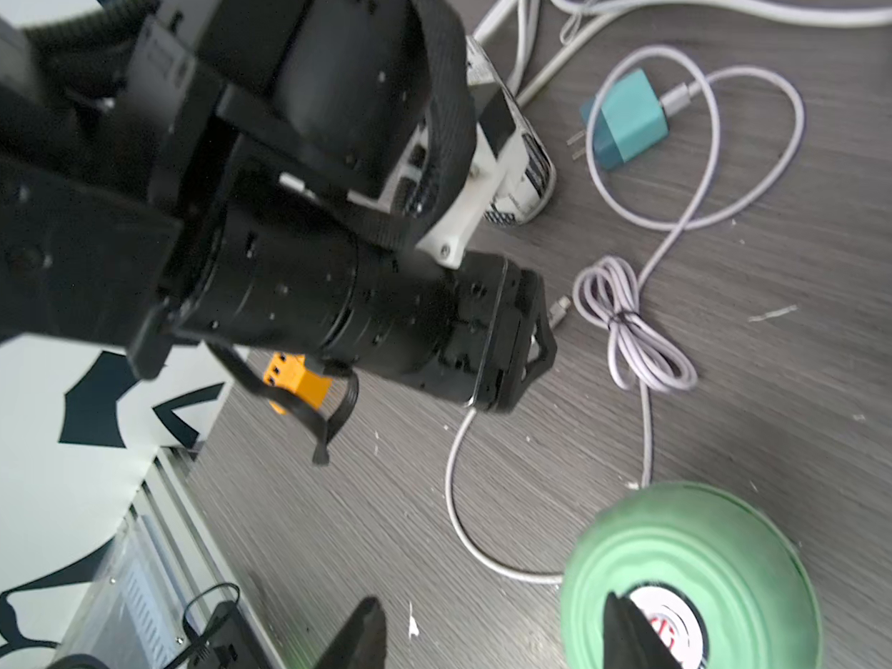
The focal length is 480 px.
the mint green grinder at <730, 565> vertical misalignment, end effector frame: 1.4 inches down.
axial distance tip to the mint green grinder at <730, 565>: 1.7 inches.
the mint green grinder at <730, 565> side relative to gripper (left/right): Right.
